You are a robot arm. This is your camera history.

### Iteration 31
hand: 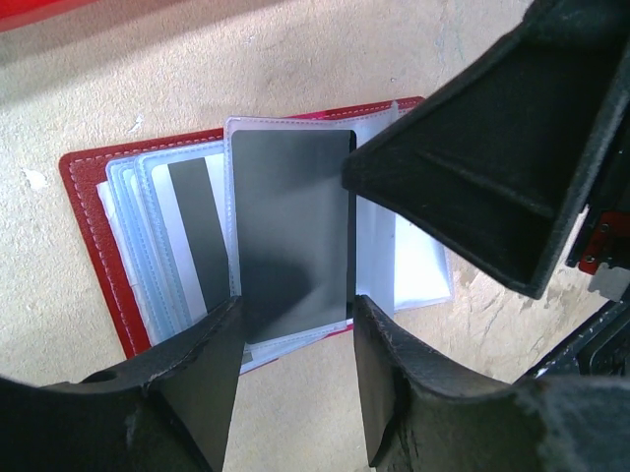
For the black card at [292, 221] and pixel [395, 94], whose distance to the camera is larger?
pixel [395, 94]

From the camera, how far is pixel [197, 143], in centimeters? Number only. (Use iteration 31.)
14.5


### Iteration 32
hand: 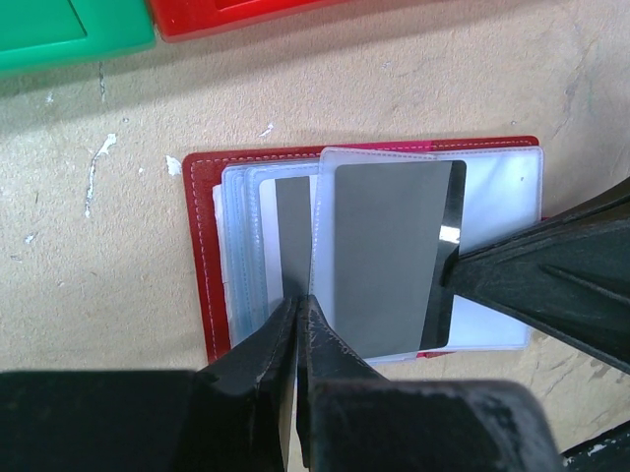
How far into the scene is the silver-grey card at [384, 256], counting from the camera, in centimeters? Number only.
15.8


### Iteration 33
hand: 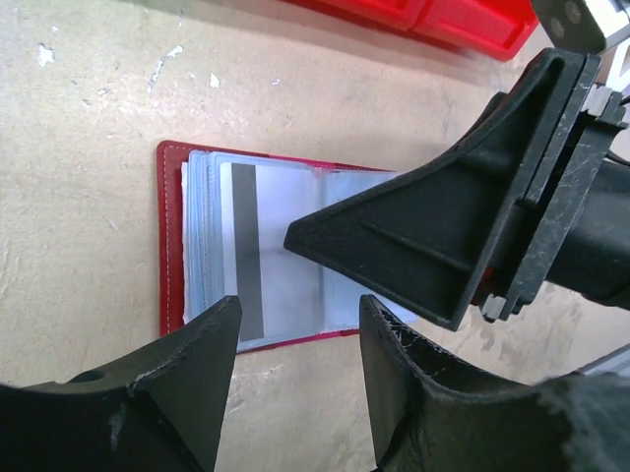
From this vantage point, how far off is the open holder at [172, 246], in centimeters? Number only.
17.7


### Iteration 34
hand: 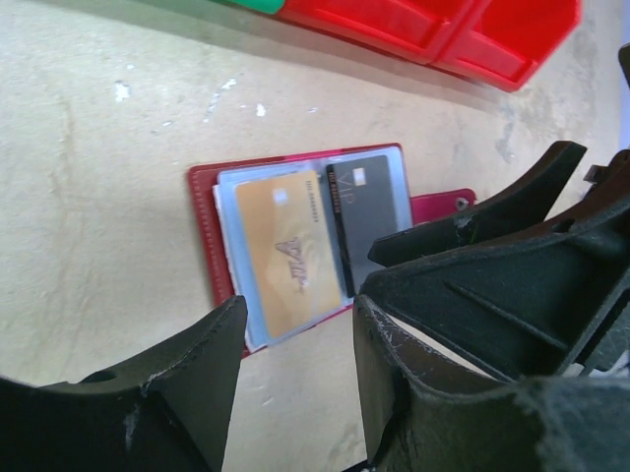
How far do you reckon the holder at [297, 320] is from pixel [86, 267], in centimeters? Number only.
11.1

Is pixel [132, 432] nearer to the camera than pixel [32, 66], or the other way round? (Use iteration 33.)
pixel [132, 432]

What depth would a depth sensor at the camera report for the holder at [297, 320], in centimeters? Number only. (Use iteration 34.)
22.1

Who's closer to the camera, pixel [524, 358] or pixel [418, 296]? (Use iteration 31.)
pixel [418, 296]

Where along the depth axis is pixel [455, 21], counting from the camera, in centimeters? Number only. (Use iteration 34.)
23.8

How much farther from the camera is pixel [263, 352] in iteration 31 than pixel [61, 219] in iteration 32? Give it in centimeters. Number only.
3.4

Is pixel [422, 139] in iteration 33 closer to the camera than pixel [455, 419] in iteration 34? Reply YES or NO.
NO

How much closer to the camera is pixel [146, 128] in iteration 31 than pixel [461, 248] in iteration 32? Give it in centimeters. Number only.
3.1

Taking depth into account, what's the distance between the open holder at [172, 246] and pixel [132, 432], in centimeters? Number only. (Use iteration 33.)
12.8

